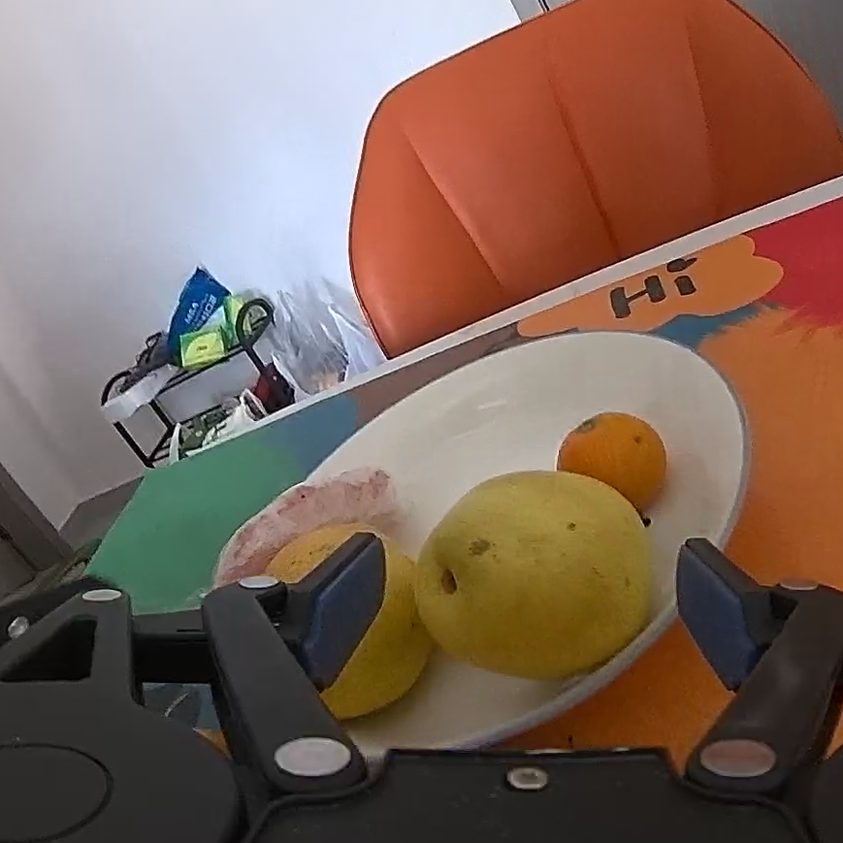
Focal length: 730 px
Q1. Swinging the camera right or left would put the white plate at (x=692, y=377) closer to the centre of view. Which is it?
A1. Right

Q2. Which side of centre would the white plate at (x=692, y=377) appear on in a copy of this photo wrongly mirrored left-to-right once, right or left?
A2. Left

